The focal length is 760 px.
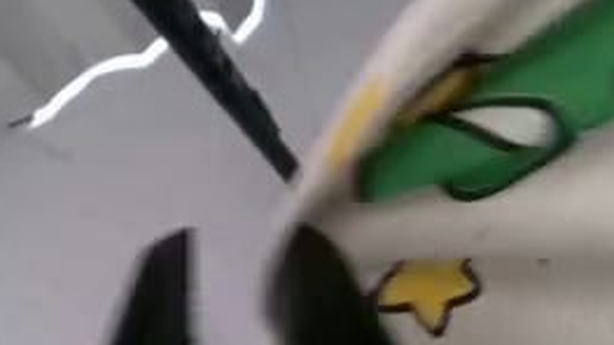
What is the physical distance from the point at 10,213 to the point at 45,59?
33.8 centimetres

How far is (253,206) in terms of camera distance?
1347 millimetres

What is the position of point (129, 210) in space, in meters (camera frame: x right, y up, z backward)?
(-0.340, -0.073, -1.438)

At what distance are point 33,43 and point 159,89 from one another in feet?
0.931

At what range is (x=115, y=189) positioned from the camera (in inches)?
58.15

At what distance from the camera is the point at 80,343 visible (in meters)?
1.317

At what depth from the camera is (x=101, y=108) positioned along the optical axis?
5.257 ft

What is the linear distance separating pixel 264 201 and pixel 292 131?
0.486 ft

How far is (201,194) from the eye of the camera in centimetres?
139.5

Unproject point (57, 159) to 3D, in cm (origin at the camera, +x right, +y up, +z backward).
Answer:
(-53.0, 3.1, -157.9)

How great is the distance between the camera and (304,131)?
1396 mm

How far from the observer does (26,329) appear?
4.525 feet

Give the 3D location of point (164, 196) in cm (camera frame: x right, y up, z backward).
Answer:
(-26.8, -4.6, -142.4)

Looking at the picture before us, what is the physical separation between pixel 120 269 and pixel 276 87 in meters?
0.450

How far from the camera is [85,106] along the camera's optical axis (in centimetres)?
162.8

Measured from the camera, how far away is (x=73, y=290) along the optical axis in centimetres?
139.0

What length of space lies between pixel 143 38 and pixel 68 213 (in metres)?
0.401

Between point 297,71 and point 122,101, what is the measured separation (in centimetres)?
38.5
